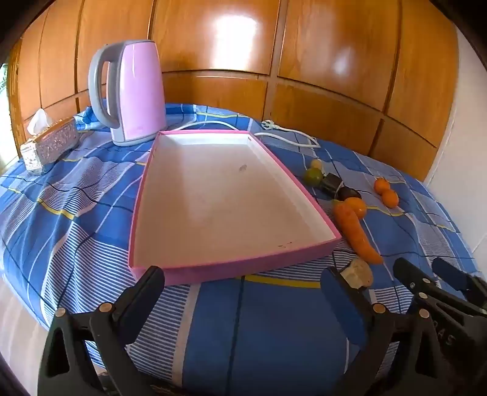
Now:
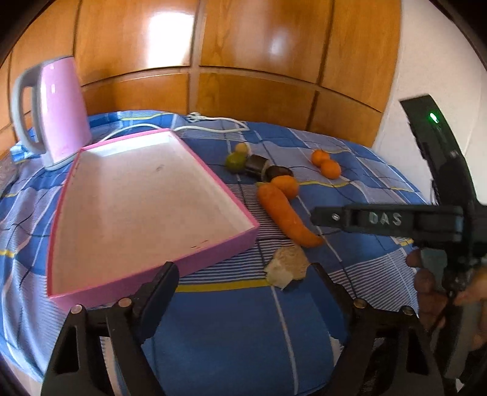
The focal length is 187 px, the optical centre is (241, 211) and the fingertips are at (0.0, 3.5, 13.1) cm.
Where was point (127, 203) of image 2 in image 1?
[213, 194]
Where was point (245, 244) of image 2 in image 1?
[325, 251]
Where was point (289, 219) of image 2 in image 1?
[359, 237]
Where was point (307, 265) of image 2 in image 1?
[372, 277]
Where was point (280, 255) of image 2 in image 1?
[354, 265]
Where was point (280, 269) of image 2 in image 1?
[354, 276]
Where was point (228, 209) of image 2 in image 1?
[311, 218]
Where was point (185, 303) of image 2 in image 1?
[270, 294]
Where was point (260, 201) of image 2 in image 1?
[335, 217]
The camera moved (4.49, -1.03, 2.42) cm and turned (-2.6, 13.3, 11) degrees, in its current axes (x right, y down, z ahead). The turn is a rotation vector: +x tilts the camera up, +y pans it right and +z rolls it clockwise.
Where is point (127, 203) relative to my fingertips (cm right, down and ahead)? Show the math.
In image 1: (213, 194)
Lens distortion: too large to triangulate
Depth by eye: about 19.6 cm
Right of the camera: about -13.6 cm
Down from the camera: about -1.1 cm
From the fingertips = (right, down, depth) - fingertips = (-13.6, -1.1, 19.6) - (0.0, 3.5, 13.1) = (-13.6, -4.6, 6.5) cm
Would closing now pinch that exact spot? no
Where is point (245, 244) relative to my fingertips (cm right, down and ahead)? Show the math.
In image 1: (325, 251)
Lens distortion: too large to triangulate
Depth by eye: about 16.2 cm
Right of the camera = (x - centre x) * depth / focal length = (245 - 241) * 16.2 / 187 = 0.3 cm
Down from the camera = (y - centre y) * depth / focal length = (244 - 211) * 16.2 / 187 = 2.9 cm
From the fingertips = (right, down, depth) - fingertips = (0.3, 2.9, 16.2) - (0.0, 3.5, 13.1) = (0.3, -0.6, 3.1) cm
Would closing now pinch that exact spot? no
